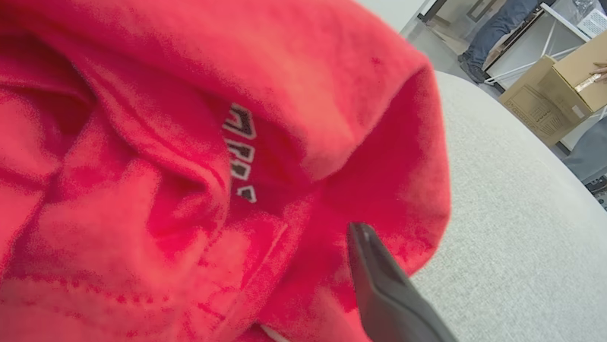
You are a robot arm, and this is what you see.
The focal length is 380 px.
Do you think the cardboard box at pixel [592, 74] or the spot at [501, 58] is closer to the camera? -> the cardboard box at pixel [592, 74]
The spot at [539, 125] and the spot at [441, 29]: how much farther off is the second one? Round it. -> 1.5 metres
How distant is the spot at [441, 29] from the cardboard box at pixel [592, 74]? Round it. -> 1.9 metres
